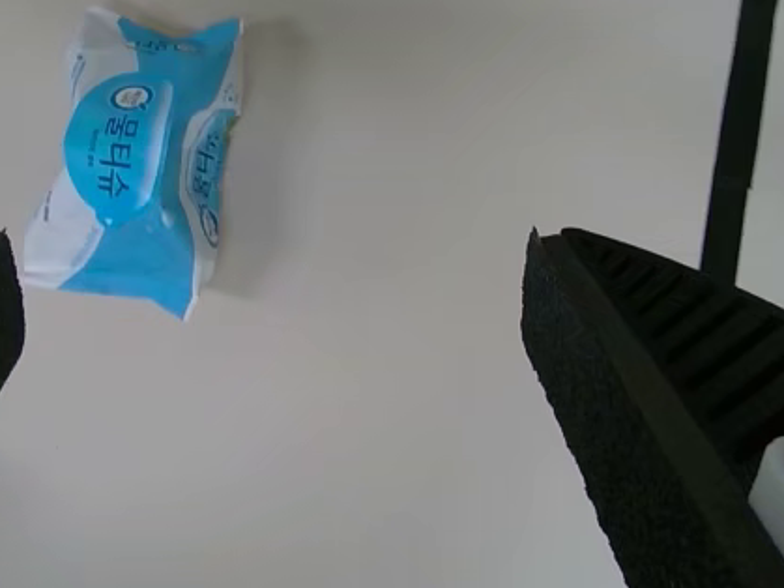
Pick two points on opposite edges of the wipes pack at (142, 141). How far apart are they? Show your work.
Physical span ~ 12.7 cm
Edge pixels: (110, 292), (166, 36)
Span in pixels = sqrt((166 - 110)**2 + (292 - 36)**2) = 262 px
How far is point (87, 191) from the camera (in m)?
0.321
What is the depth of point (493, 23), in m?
0.392
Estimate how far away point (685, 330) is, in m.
0.086
